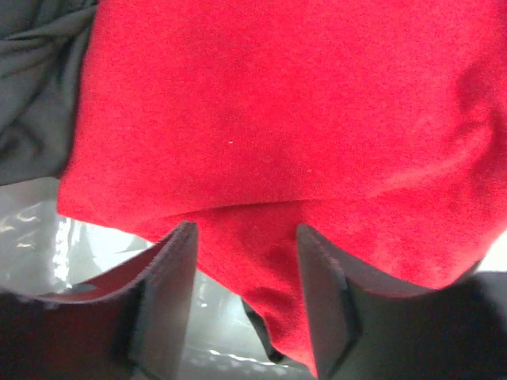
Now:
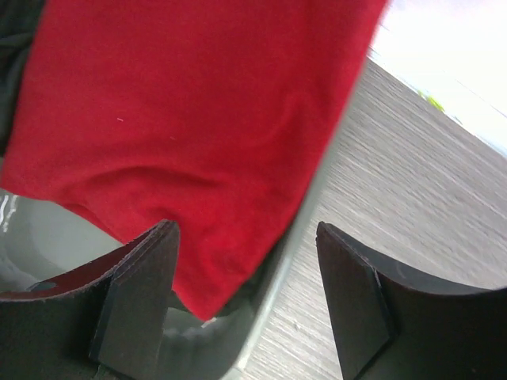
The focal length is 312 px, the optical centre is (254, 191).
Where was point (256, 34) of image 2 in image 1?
[432, 1]
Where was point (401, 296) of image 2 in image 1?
on the gripper
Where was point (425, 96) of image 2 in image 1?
out of view
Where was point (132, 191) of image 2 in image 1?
[243, 231]
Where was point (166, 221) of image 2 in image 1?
on the gripper
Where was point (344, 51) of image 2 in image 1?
out of view
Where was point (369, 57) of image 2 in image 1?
out of view
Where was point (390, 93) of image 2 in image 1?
out of view
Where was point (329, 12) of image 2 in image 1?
out of view
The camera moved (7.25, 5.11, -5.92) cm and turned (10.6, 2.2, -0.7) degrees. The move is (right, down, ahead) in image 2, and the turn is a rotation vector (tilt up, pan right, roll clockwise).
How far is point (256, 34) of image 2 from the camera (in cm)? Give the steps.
Match in image 1: (432, 1)
Lens distortion: small
Corrected for the turn = (432, 1) rotated by (-10.6, -2.2, 0.7) degrees = (404, 77)
Parallax in x = 404 − 256 = 148 px
Pixels from centre = 404 − 254 = 150 px
Depth = (focal length × move right − pixels from centre × move ahead) / parallax = (312 × 7.25 − 150 × (-5.92)) / 148 = (2262 − (-888)) / 148 = 3150 / 148 = 21.3 cm
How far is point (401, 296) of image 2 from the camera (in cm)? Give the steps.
Match in image 1: it moves with the camera, so can't triangulate
Estimated depth ≈ 6.8 cm
